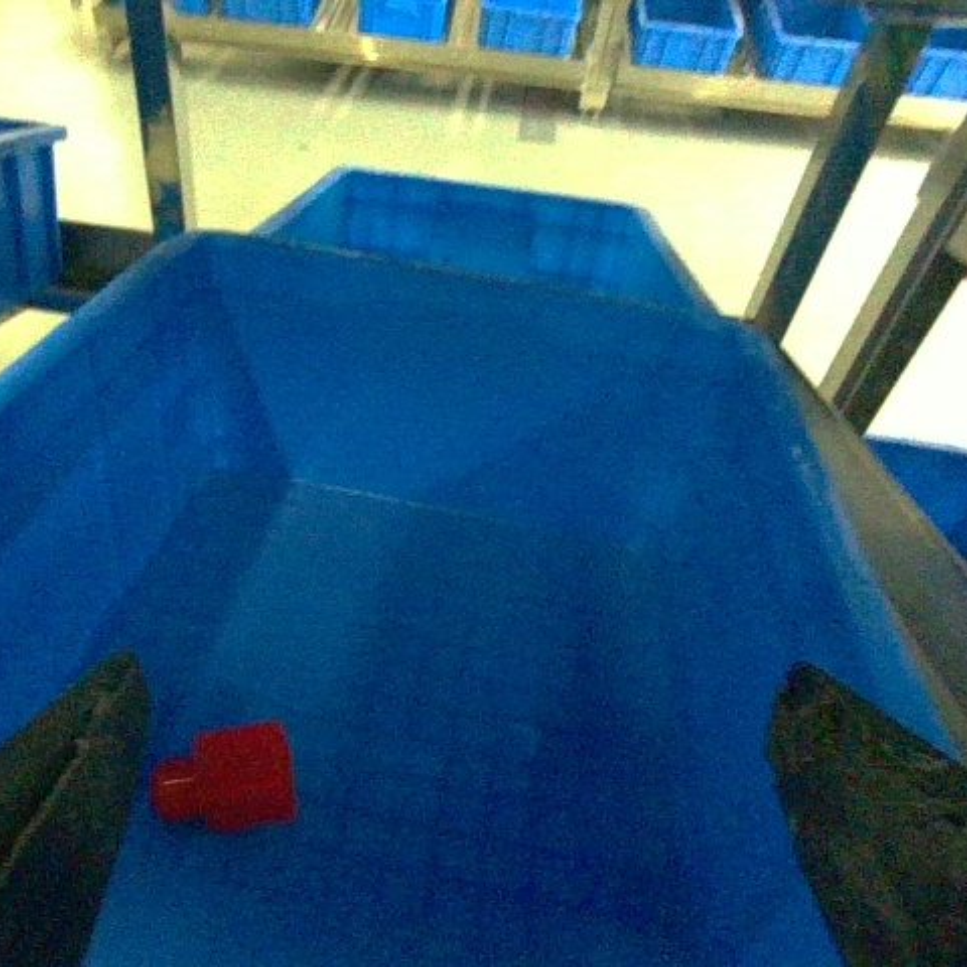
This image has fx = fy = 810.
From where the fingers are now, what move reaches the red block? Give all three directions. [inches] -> left 2.9 inches, down 7.9 inches and forward 6.4 inches
